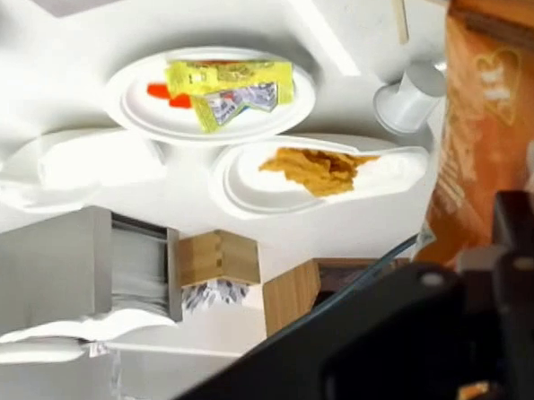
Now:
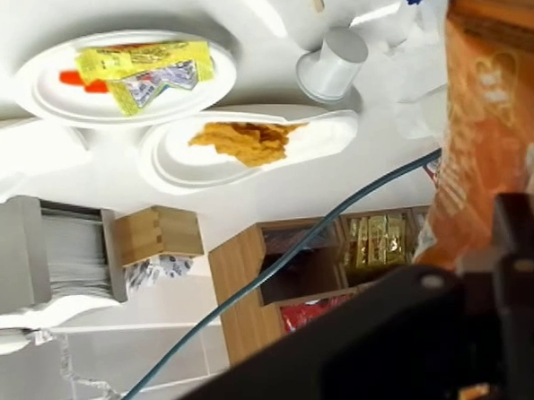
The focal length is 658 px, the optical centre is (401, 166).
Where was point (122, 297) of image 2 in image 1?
[177, 316]
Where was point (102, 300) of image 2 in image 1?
[158, 317]
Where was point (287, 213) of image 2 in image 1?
[345, 251]
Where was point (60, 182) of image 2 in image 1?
[133, 196]
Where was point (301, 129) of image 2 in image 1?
[370, 163]
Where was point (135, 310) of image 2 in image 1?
[188, 334]
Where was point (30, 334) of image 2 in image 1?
[86, 345]
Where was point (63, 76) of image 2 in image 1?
[151, 88]
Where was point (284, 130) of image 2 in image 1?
[353, 162]
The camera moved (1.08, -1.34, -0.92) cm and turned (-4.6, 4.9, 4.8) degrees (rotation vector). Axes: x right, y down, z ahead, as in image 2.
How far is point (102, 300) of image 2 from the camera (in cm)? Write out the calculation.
Same point in image 1: (158, 317)
Lens distortion: small
With the camera's turn undone = (158, 317) rotated by (4.6, -4.9, -4.8) degrees = (108, 289)
Disparity in y = 289 - 300 = -11 px
Pixels from centre = 289 - 166 = 123 px
Depth = (focal length * move down - pixels from centre * move ahead) / disparity = (658 * (-1.34) - 123 * (-0.92)) / (-11) = (-881.72 - (-113.16)) / (-11) = -768.56 / (-11) = 69.9 cm
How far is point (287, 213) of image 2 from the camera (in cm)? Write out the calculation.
Same point in image 1: (345, 251)
Lens distortion: small
With the camera's turn undone = (345, 251) rotated by (4.6, -4.9, -4.8) degrees = (294, 205)
Disparity in y = 205 - 213 = -8 px, too small to triangulate
Estimated depth ~ 98.9 cm
